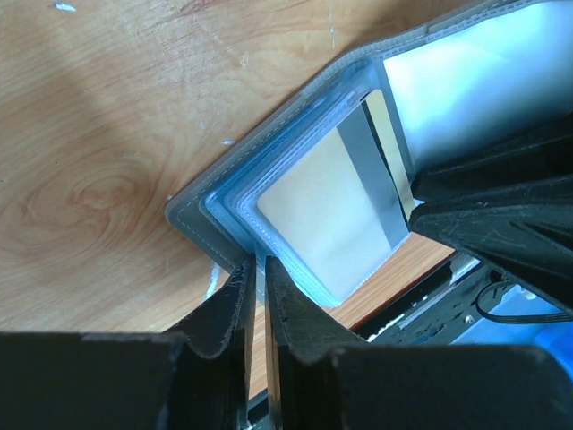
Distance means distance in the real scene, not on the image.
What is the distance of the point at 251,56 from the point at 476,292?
0.992ft

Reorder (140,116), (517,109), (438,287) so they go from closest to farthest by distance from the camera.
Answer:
(140,116), (517,109), (438,287)

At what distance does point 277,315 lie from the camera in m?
0.089

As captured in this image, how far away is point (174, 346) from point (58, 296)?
0.342ft

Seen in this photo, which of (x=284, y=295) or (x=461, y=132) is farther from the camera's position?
(x=461, y=132)

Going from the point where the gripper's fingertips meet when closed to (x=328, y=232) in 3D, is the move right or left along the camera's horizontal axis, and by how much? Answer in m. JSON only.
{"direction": "right", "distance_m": 0.026}

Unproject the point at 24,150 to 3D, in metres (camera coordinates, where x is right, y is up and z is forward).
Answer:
(-0.063, 0.016, 0.089)

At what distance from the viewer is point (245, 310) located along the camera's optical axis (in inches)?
3.83

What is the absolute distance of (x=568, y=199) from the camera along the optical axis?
12.7 centimetres

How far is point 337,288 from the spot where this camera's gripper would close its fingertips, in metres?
0.041

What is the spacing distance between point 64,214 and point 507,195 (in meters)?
0.142

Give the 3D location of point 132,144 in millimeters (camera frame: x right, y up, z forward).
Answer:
(-42, 19, 103)

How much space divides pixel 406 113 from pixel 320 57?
37mm

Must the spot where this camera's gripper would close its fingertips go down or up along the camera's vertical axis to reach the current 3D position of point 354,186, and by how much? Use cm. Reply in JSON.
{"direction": "up", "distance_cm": 2.9}

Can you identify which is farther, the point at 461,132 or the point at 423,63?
the point at 461,132

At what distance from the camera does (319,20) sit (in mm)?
114

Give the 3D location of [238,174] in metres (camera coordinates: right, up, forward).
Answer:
(-0.015, 0.013, 0.121)

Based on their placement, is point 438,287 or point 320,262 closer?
point 320,262

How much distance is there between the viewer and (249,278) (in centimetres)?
11.7

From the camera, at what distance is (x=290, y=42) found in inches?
4.46

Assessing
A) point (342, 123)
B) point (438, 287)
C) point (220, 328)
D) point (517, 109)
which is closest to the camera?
point (220, 328)

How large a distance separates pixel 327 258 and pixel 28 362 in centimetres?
13.1

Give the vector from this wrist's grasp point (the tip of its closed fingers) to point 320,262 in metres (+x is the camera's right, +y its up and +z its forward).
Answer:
(0.024, 0.000, 0.006)

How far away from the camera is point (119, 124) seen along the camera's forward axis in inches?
3.87

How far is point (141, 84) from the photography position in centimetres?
9.6

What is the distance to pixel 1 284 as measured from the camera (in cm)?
10.3

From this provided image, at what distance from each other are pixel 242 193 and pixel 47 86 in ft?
0.186
